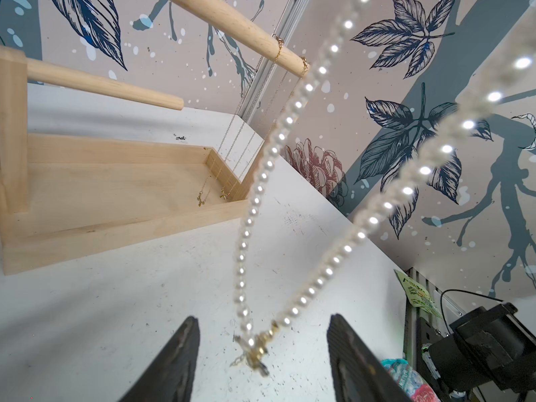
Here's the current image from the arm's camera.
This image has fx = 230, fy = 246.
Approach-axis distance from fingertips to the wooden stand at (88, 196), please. It's 19.2 centimetres.
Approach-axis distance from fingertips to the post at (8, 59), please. It's 11.7 centimetres.
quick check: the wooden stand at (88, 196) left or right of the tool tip Easy: left.
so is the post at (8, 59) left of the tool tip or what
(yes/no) Yes
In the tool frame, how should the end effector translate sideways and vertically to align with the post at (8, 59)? It's 17.6 centimetres left and 9.7 centimetres up.
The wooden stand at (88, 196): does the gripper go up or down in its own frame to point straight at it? It's down in the gripper's frame.
